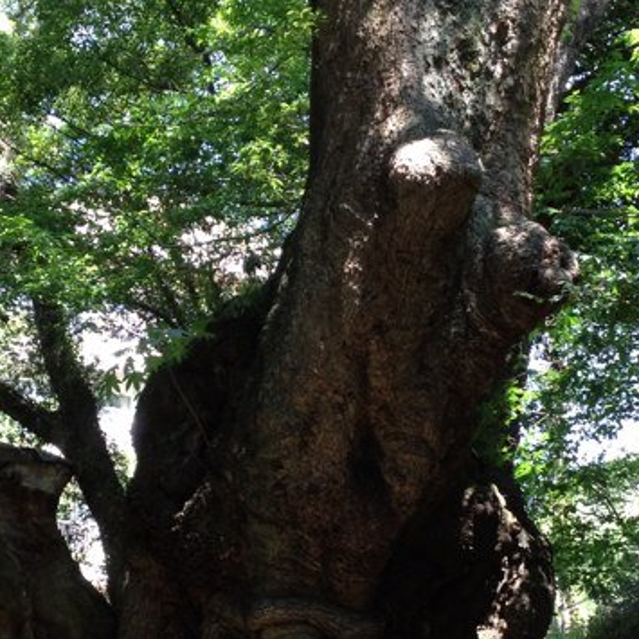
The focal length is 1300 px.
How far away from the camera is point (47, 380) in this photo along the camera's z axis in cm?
1209

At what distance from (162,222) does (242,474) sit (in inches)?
103

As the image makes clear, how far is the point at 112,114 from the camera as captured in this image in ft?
37.2

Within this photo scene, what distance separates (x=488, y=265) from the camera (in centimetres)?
709

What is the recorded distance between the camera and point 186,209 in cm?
964

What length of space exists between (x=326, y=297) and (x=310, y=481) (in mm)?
1071

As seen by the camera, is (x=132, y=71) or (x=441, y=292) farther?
(x=132, y=71)

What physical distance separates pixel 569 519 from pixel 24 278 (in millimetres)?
6159

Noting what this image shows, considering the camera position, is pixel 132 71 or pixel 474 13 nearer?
pixel 474 13

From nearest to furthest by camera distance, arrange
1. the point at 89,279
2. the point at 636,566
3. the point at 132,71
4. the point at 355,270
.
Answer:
the point at 355,270, the point at 89,279, the point at 132,71, the point at 636,566

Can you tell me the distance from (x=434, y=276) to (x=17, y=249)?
4328 mm

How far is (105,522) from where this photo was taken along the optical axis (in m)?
10.3

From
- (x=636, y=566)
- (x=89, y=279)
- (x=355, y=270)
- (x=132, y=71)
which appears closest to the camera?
(x=355, y=270)

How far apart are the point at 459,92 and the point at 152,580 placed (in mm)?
3691

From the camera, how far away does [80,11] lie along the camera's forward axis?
11241 millimetres

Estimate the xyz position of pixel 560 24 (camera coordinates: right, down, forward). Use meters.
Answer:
(1.51, -1.85, 8.18)

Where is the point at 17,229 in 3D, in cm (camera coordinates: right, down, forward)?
(-220, -65, 950)

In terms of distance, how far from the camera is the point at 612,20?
12.9 meters

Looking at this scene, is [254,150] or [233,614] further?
[254,150]

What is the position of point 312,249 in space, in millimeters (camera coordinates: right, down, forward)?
(-41, -402, 7464)

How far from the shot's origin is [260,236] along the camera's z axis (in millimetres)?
10406

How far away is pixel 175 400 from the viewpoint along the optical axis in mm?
8696

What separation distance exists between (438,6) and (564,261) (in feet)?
6.24
